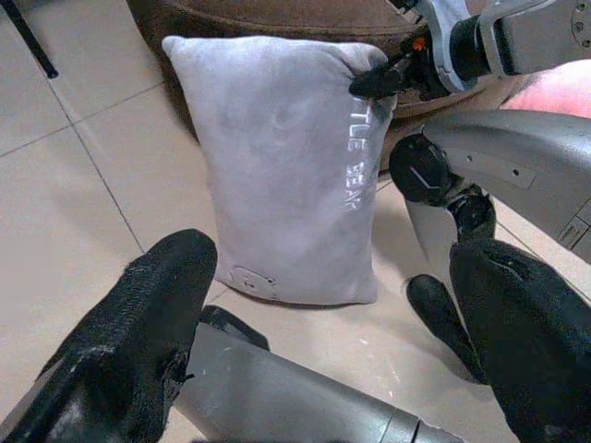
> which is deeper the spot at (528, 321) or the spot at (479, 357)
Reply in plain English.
Measured from the camera, the farther of the spot at (528, 321) and the spot at (479, 357) is the spot at (479, 357).
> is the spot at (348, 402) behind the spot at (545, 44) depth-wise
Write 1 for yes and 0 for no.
0
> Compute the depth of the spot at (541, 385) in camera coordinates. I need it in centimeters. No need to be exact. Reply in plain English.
The picture puts the spot at (541, 385) at a depth of 7 cm.
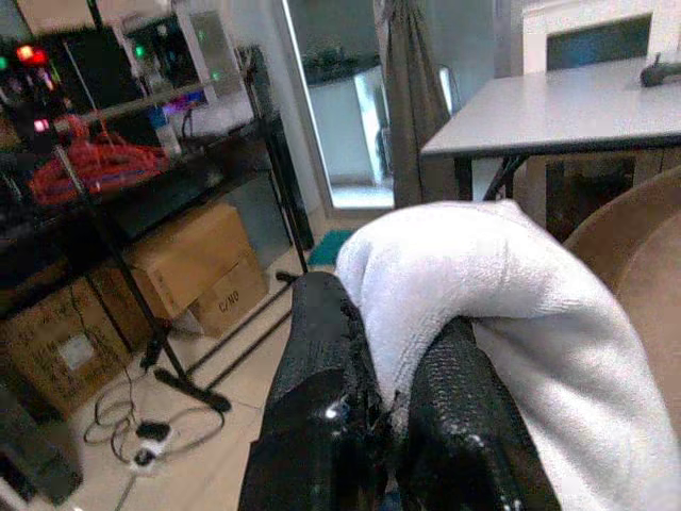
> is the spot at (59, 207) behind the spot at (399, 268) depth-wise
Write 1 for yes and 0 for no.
1
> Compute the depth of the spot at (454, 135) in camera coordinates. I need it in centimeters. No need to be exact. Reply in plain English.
The picture puts the spot at (454, 135) at a depth of 86 cm.
